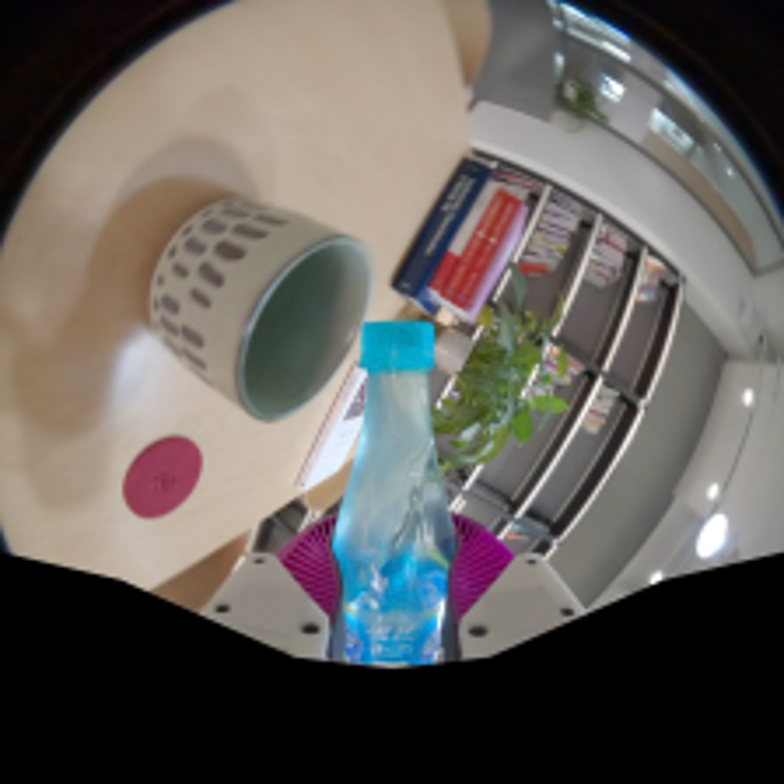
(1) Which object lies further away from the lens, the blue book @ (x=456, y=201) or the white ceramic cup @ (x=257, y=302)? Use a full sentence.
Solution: Between the blue book @ (x=456, y=201) and the white ceramic cup @ (x=257, y=302), the greater distance from the camera belongs to the blue book.
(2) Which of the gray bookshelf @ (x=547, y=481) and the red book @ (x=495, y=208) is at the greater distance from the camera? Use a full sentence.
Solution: Of the gray bookshelf @ (x=547, y=481) and the red book @ (x=495, y=208), the more remote from the camera is the gray bookshelf.
